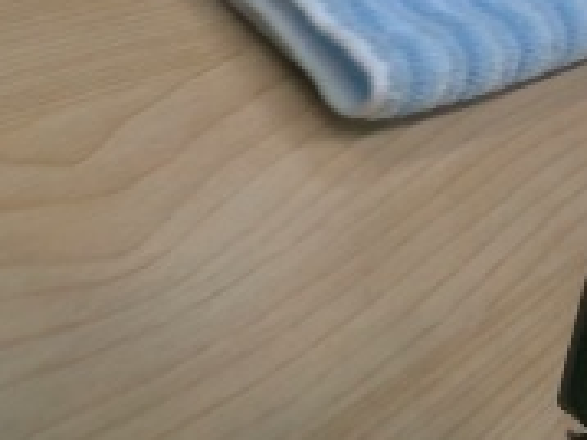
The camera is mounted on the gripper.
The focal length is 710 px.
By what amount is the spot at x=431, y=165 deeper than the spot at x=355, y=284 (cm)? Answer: 2.8 cm
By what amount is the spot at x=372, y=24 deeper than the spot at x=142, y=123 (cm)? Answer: 2.5 cm
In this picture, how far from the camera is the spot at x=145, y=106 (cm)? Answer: 16.5 cm
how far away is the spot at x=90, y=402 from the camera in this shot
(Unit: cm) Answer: 11.9 cm
